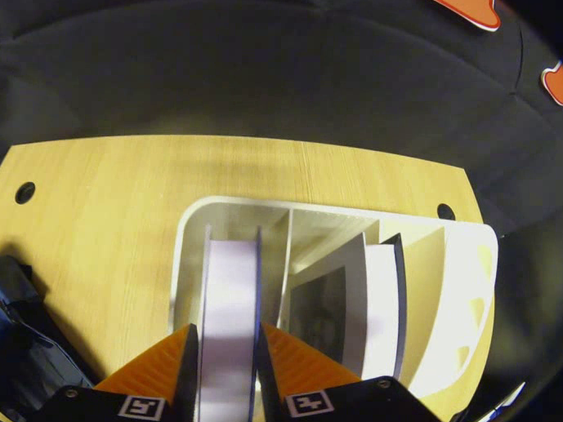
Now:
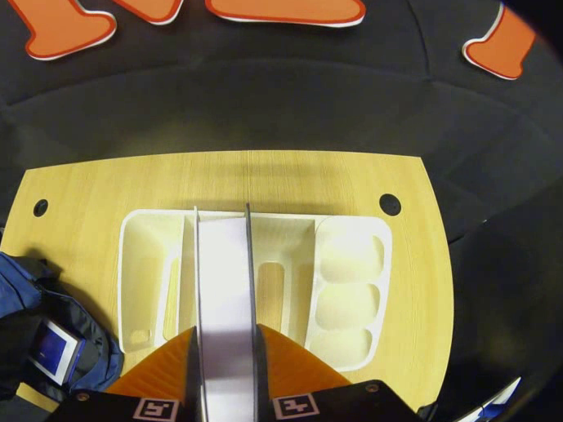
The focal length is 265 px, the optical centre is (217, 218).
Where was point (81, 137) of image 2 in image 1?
[98, 97]
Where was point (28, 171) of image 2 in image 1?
[13, 147]
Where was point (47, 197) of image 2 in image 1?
[35, 179]
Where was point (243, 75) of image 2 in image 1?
[363, 40]
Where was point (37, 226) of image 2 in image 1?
[19, 216]
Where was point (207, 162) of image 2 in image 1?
[254, 149]
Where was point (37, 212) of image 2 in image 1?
[21, 198]
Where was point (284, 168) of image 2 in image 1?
[344, 166]
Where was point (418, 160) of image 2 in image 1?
[463, 172]
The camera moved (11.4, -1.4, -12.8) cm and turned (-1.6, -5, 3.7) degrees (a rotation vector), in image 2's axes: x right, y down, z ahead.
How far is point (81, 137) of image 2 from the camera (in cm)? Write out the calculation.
Match in image 1: (98, 97)
Lens distortion: too large to triangulate
Depth ≈ 45.6 cm
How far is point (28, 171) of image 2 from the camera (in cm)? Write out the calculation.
Match in image 1: (13, 147)
Lens distortion: too large to triangulate
Depth ≈ 63.0 cm
